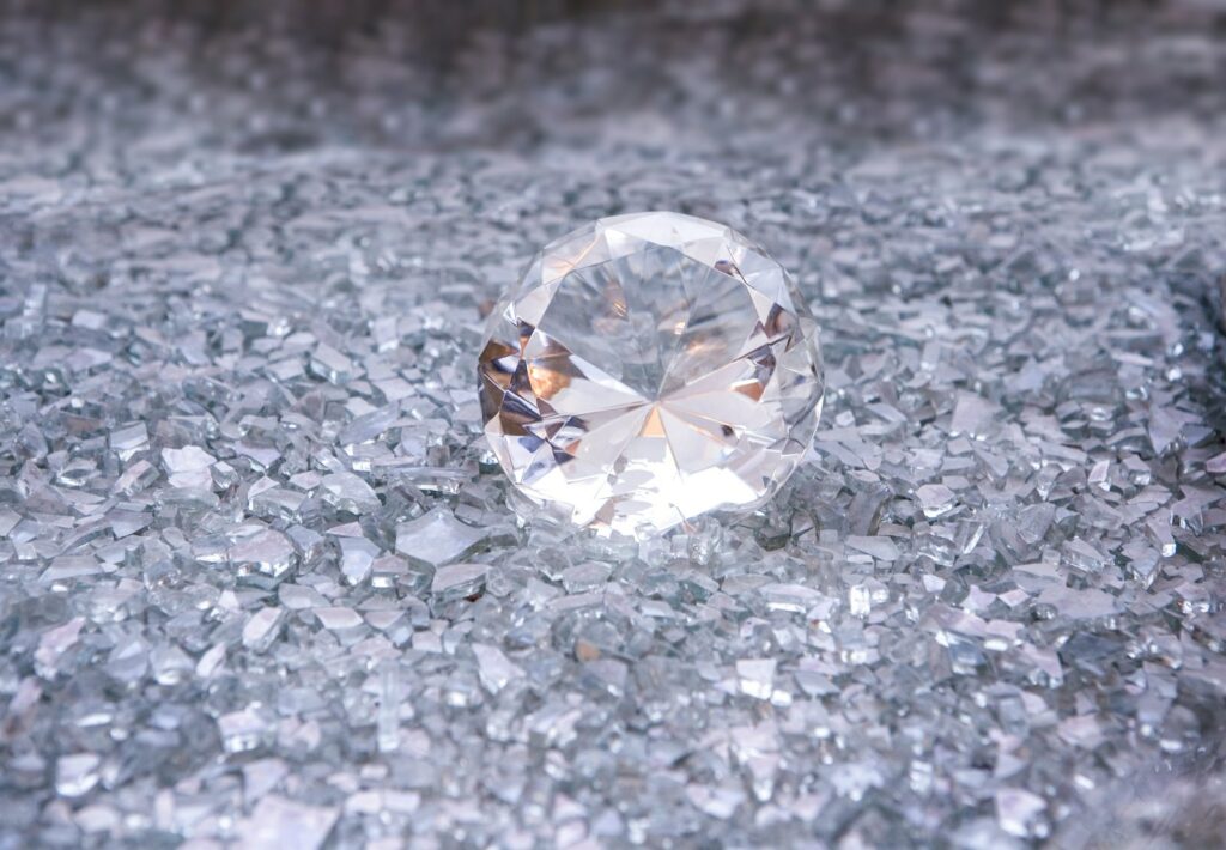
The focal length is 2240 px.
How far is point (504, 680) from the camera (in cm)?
25.1
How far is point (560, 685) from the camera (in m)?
0.25
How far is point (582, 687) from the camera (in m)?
0.25
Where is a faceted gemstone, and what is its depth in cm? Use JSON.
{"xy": [651, 374], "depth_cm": 26.2}
